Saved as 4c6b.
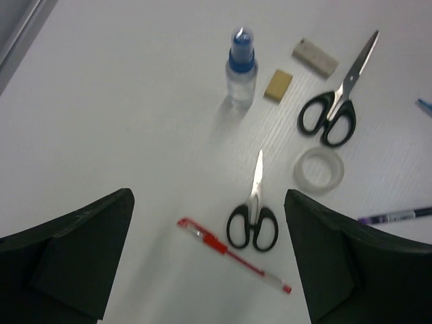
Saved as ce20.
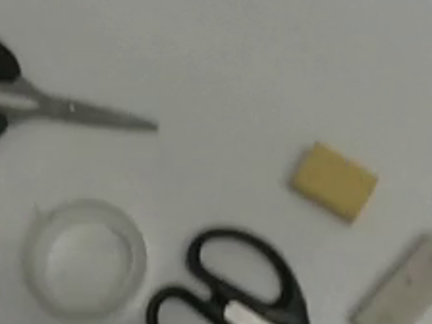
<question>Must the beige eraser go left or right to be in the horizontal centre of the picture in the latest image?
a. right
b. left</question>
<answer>b.</answer>
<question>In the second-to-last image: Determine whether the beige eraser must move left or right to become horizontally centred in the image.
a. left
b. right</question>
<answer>a.</answer>
